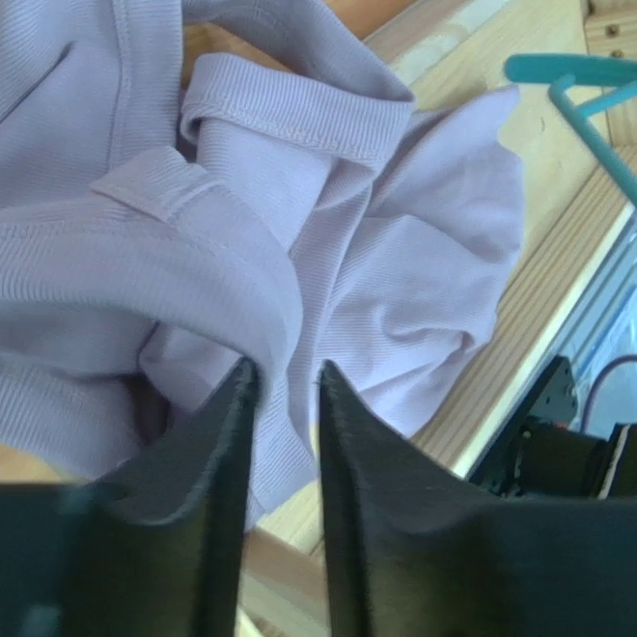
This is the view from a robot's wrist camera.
quick check: the lilac cloth near (167, 247) left or right of the tool tip Left
how far ahead of the gripper tips is the lilac cloth near (167, 247) along its axis 1.0in
